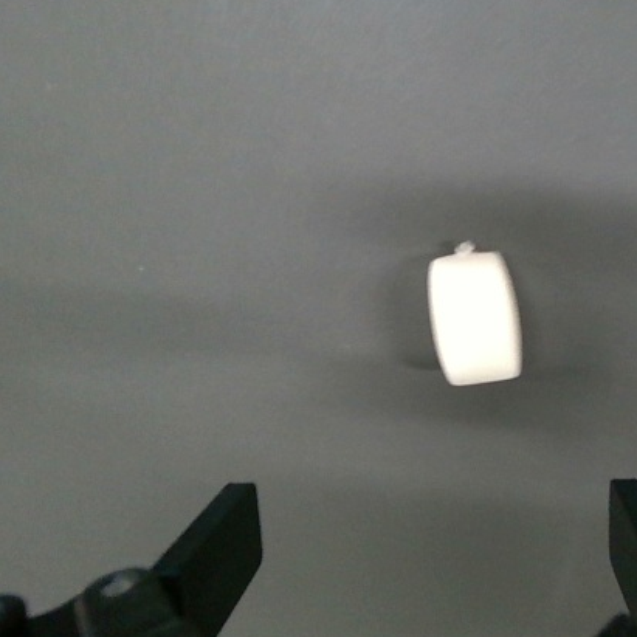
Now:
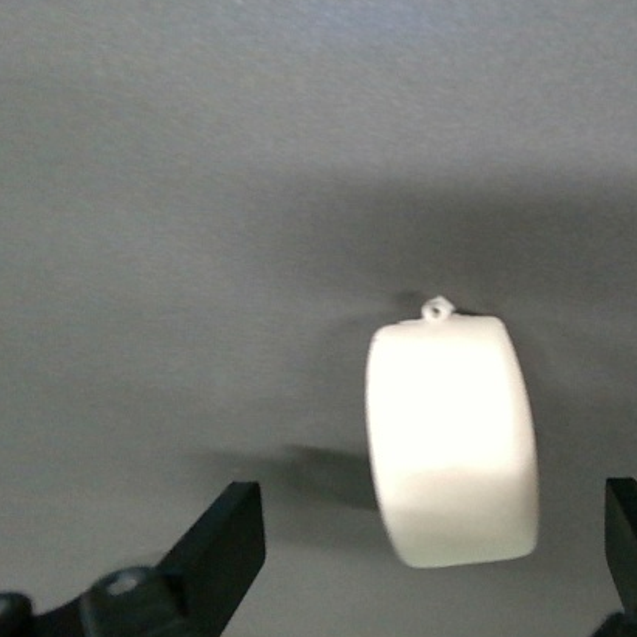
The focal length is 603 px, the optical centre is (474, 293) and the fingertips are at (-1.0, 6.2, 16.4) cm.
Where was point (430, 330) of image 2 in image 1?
[460, 260]
